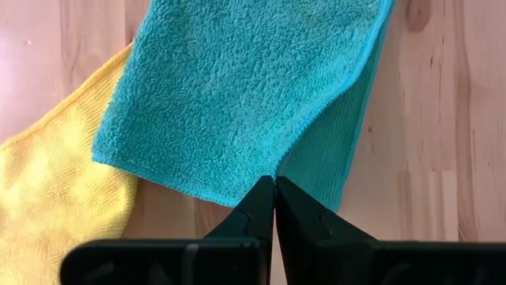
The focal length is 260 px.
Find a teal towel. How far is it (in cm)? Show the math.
Pixel: (236, 109)
Edges: (130, 56), (363, 117)
Size in pixels = sqrt((363 - 130)**2 + (117 - 56)**2) = 241 px
Real size ~ 14.4 cm
Distance = focal length * real size / size in pixels = 260 * 14.4 / 241 = 15.5 cm
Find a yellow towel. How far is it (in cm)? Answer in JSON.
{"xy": [67, 195], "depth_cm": 16.4}
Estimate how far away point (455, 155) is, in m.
0.172
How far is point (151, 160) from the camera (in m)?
0.149
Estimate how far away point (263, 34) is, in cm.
15.0
